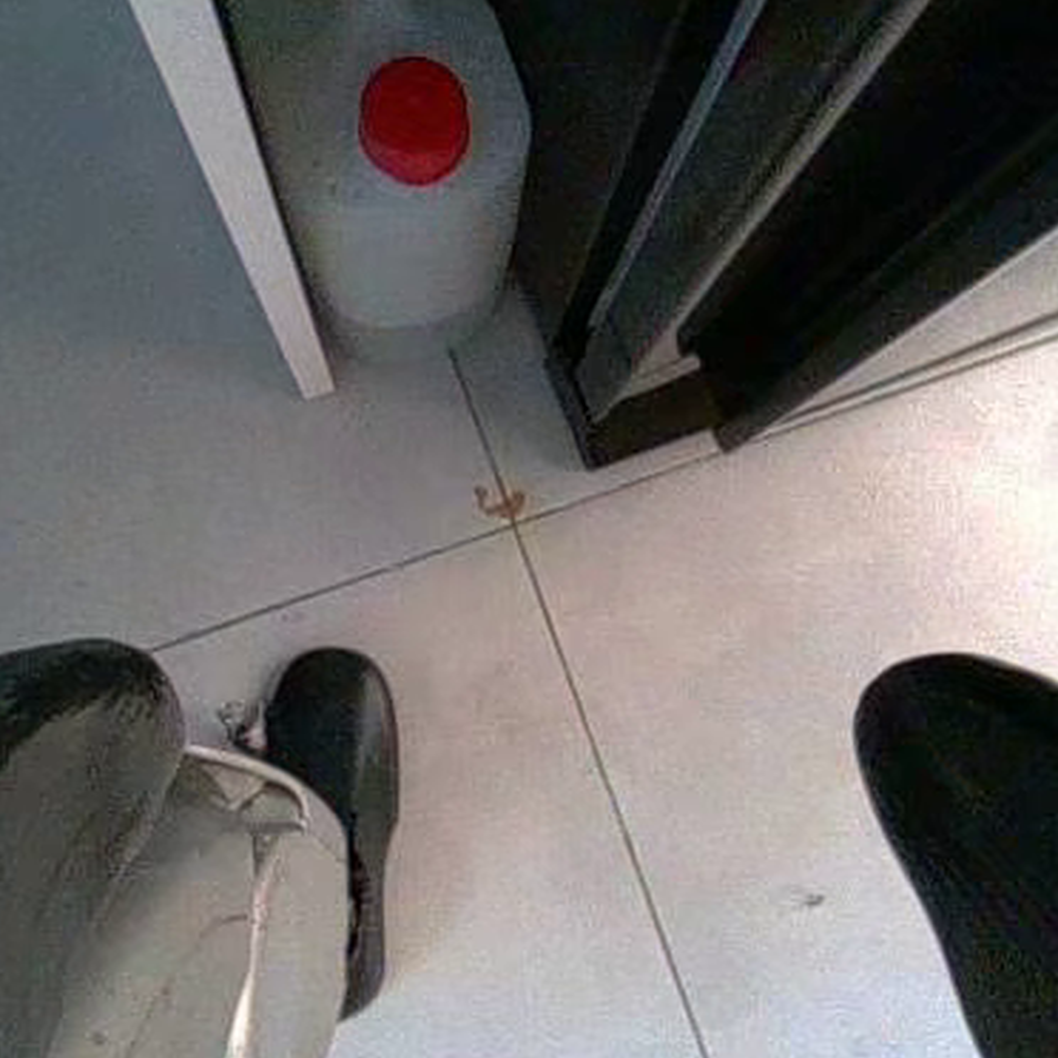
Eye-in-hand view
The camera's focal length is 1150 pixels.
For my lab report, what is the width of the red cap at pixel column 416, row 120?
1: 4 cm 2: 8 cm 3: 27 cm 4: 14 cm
1
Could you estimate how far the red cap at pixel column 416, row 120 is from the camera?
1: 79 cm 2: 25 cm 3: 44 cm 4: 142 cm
3
